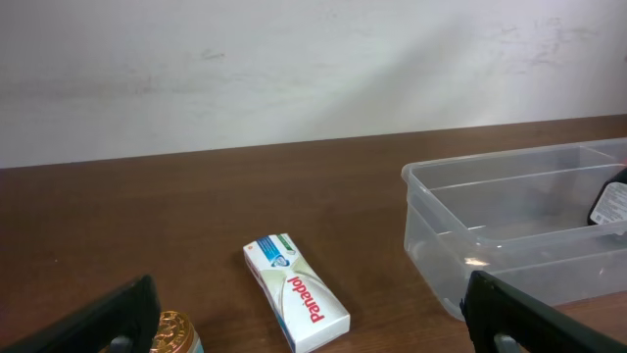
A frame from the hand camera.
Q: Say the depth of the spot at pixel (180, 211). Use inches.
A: 17 in.
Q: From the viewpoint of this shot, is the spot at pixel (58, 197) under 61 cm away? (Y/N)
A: Y.
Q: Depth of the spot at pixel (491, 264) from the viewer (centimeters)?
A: 23 cm.
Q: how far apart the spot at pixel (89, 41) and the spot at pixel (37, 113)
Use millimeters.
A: 153 mm.
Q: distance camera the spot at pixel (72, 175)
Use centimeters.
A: 52 cm.
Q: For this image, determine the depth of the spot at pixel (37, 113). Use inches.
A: 20 in.
